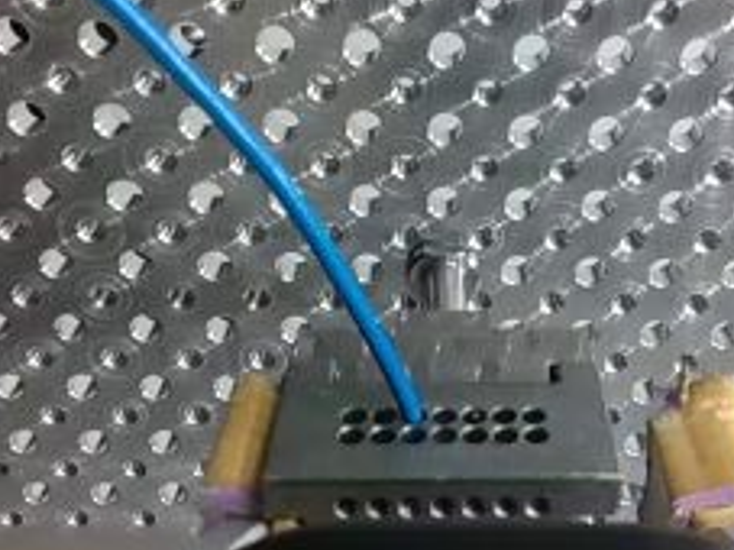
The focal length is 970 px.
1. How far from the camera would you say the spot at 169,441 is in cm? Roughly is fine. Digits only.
30
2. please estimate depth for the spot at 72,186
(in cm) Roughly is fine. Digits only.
25
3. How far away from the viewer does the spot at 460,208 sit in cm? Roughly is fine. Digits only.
25
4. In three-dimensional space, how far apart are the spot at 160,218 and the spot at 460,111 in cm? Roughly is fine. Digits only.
8
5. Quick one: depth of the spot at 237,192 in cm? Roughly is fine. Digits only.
25
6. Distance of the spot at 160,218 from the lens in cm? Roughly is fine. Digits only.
26
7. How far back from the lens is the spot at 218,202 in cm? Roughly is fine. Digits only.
25
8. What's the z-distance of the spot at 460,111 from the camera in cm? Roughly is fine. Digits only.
24
